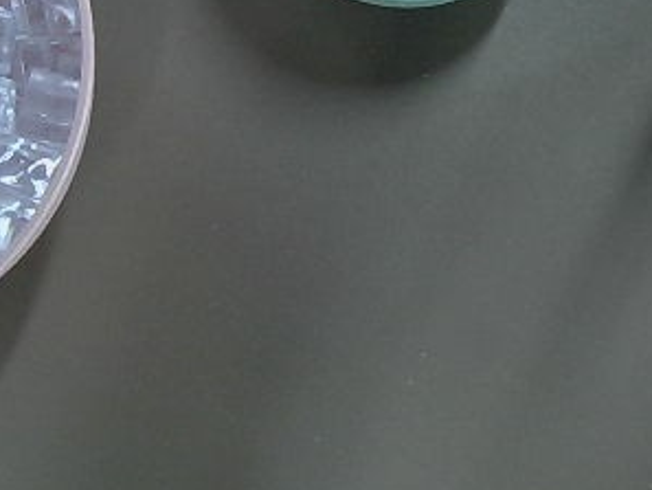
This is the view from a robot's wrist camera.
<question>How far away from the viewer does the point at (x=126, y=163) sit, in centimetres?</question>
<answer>41.7 centimetres.</answer>
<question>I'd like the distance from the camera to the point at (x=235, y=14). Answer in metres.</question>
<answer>0.425 metres.</answer>
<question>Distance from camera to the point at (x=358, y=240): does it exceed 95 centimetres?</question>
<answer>Nope.</answer>
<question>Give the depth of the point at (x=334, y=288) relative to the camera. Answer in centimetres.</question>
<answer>41.5 centimetres.</answer>
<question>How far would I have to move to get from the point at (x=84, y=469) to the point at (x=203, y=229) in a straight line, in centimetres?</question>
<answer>10.7 centimetres.</answer>
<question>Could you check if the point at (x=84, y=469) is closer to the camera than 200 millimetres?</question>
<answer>Nope.</answer>
